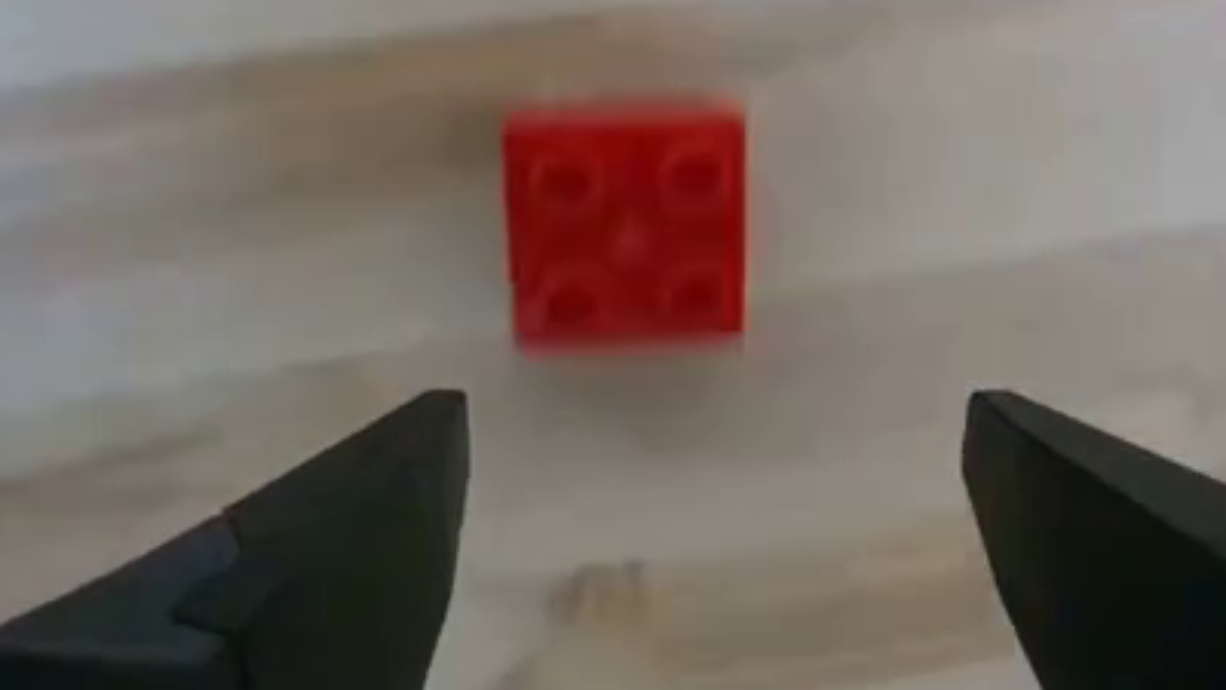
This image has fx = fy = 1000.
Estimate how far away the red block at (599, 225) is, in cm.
13.8
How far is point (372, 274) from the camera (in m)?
0.150
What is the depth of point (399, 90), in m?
0.142
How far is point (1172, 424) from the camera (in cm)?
17.4
